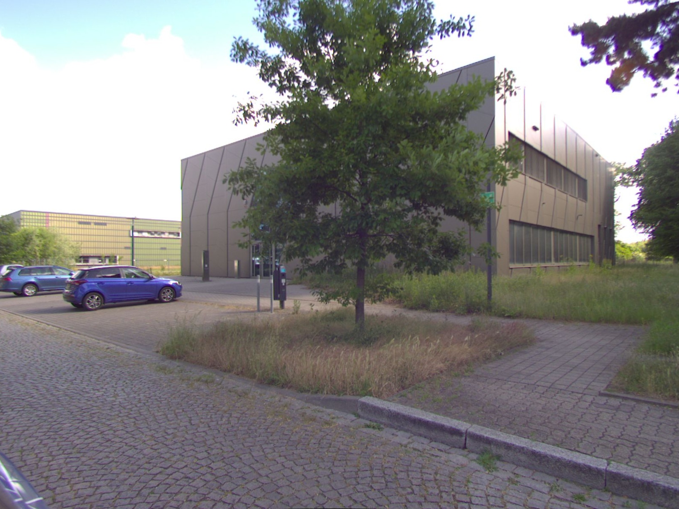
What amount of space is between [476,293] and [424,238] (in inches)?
227

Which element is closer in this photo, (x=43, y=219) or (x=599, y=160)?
(x=599, y=160)

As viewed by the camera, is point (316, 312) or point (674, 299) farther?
point (674, 299)

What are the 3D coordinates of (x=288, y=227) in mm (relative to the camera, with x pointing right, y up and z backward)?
(-775, 399, -6498)

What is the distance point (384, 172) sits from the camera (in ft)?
21.9

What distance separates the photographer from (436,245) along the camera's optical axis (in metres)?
8.46

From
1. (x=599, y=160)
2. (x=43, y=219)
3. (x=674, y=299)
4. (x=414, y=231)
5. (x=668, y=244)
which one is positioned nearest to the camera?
(x=414, y=231)

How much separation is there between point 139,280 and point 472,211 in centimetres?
1309

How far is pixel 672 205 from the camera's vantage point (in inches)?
1610

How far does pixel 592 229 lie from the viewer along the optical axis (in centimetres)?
3324

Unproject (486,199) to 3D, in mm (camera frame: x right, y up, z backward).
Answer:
(2223, 809, -6428)

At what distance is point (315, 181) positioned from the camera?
7.09m

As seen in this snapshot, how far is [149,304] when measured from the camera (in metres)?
16.4

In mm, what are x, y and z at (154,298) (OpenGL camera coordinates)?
(-6980, -1609, -15941)

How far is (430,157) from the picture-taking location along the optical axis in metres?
6.10

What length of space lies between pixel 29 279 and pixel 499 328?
2236 centimetres

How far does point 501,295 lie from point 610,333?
15.8 ft

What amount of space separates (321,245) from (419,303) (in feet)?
22.1

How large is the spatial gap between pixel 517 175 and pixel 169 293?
14353mm

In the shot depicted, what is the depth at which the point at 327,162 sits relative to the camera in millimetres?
6489

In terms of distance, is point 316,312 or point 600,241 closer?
point 316,312

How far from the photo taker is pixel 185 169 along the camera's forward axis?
3615cm

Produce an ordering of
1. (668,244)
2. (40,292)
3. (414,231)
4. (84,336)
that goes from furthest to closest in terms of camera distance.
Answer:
(668,244) > (40,292) > (84,336) > (414,231)
